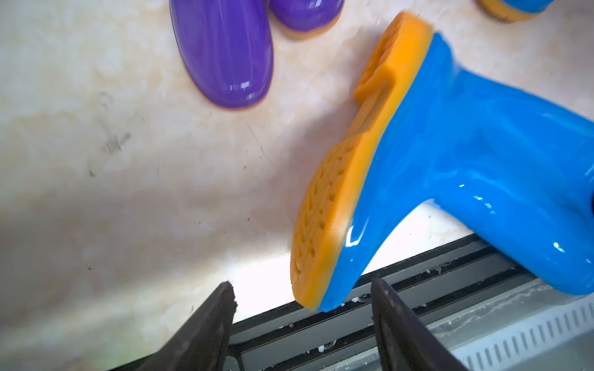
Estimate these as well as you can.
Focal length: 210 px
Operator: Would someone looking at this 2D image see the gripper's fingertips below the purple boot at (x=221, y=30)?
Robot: yes
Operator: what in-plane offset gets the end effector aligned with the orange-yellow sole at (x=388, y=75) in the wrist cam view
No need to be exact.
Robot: right: 0.06 m and up: 0.08 m
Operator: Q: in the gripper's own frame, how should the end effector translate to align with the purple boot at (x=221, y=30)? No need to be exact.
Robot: left: 0.06 m and up: 0.11 m
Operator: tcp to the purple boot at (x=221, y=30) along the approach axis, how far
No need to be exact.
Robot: 0.12 m
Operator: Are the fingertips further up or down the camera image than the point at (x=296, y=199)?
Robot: down
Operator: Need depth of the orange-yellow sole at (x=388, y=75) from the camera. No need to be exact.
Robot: 0.14 m
